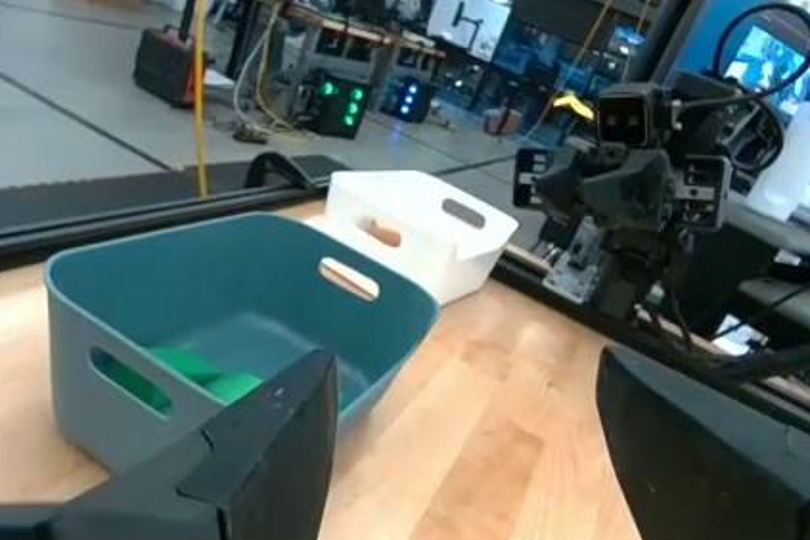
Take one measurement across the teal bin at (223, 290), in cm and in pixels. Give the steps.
Real size ≈ 21.2 cm
Edge pixels: (51, 366), (432, 297)
Size in the image = √((432 - 51)² + (366 - 297)²) = 387 px
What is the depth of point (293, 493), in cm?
8.0
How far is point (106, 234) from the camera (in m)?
0.451
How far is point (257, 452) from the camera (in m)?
0.068
